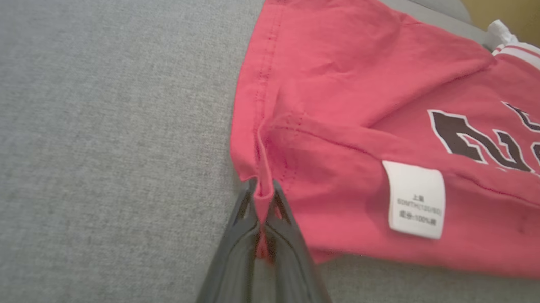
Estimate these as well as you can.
Question: Which vertical rule-of-thirds line is the white label at (417, 199) farther from: right or left?
Answer: left

Question: Is the left half of the image free of the garment at (368, 90)?
Answer: yes

